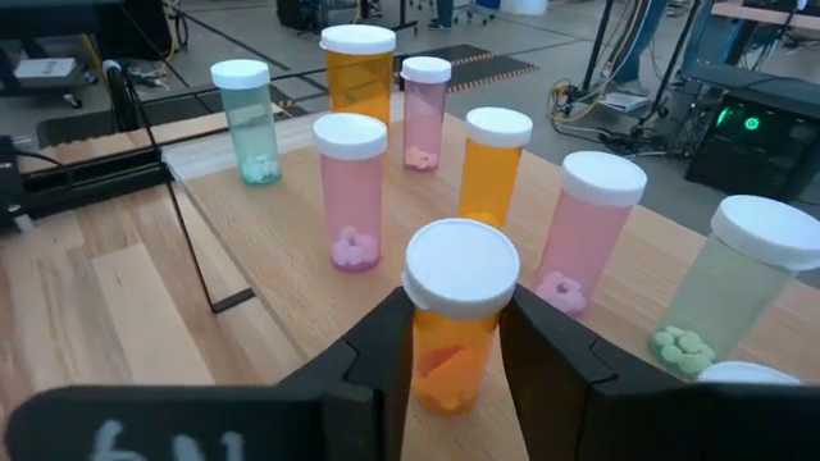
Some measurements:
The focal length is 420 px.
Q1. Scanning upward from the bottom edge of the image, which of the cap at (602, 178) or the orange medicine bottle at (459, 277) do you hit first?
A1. The orange medicine bottle

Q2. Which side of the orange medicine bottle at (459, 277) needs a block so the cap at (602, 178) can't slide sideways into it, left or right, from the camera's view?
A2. Right

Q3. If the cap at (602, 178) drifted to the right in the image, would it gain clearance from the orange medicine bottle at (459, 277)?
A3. Yes

